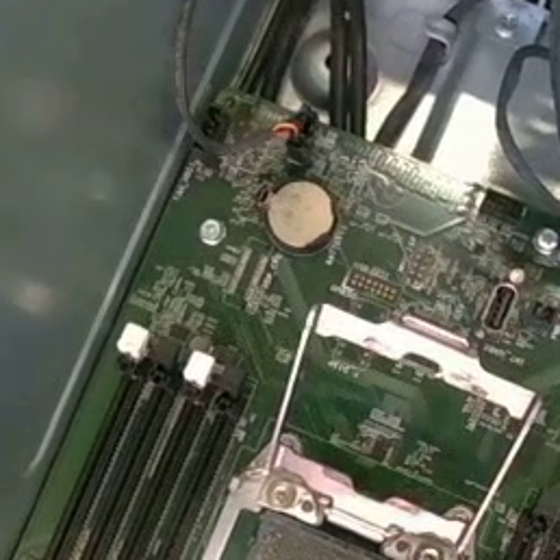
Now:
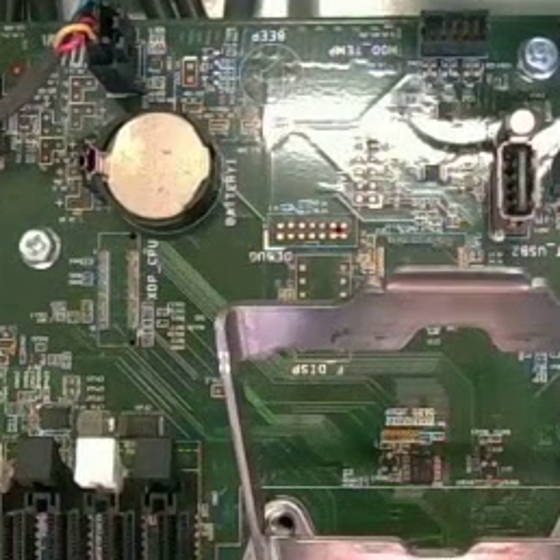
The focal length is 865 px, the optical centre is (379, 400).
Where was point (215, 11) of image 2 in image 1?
[371, 134]
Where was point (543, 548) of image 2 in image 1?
[427, 517]
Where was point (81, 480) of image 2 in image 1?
[186, 374]
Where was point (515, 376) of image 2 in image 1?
[456, 419]
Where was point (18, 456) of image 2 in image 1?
[154, 346]
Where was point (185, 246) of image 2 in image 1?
[296, 265]
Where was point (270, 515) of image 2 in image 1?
[282, 438]
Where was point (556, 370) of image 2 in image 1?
[481, 426]
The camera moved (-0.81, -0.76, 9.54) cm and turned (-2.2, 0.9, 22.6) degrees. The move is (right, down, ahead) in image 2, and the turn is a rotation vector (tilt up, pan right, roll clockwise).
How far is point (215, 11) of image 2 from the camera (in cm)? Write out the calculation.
Same point in image 1: (371, 134)
Lens distortion: small
With the camera's turn undone = (371, 134) rotated by (2.2, -0.9, -22.6) degrees = (248, 124)
Parallax in y = 124 - 11 = 113 px
Pixels from centre = 124 - 400 = -276 px
Depth = (focal length * move down - pixels from centre * move ahead) / parallax = (865 * (-0.76) - (-276) * 9.54) / 113 = (-657.4 - (-2633.04)) / 113 = 1975.64 / 113 = 17.5 cm
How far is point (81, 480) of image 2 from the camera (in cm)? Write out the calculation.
Same point in image 1: (186, 374)
Lens distortion: small
With the camera's turn undone = (186, 374) rotated by (2.2, -0.9, -22.6) degrees = (170, 421)
Parallax in x = 170 - 81 = 89 px
Pixels from centre = 170 - 379 = -209 px
Depth = (focal length * move right - pixels from centre * move ahead) / parallax = (865 * (-0.81) - (-209) * 9.54) / 89 = (-700.65 - (-1993.86)) / 89 = 1293.21 / 89 = 14.5 cm
